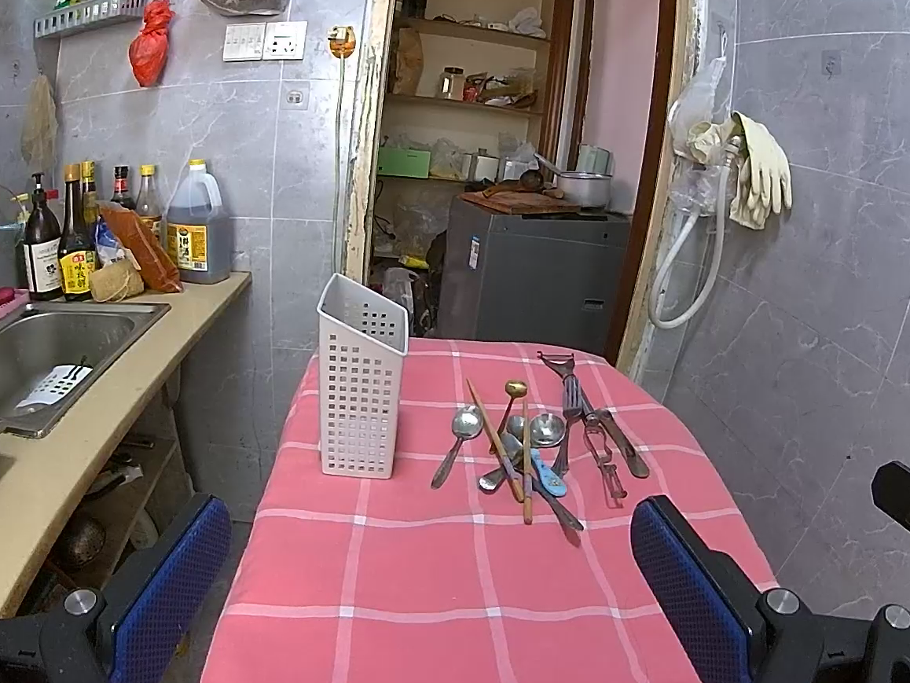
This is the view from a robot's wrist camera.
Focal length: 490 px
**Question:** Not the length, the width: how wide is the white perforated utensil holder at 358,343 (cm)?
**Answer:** About 7.0 cm

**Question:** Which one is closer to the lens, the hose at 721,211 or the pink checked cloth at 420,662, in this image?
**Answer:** The pink checked cloth

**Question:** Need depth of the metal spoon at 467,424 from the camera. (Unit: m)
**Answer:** About 0.544 m

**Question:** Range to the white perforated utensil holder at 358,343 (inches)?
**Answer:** About 15.6 in

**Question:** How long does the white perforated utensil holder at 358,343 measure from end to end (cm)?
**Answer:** About 19.1 cm

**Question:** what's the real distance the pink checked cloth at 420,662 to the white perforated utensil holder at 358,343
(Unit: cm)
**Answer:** About 24.9 cm

